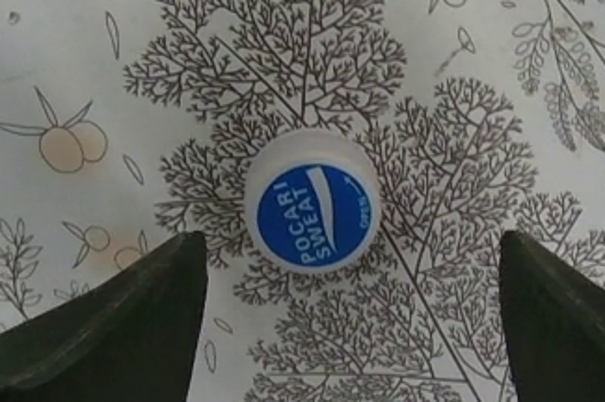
jaw tip to the blue-topped white cap at (313, 201) distance:
1.4 centimetres
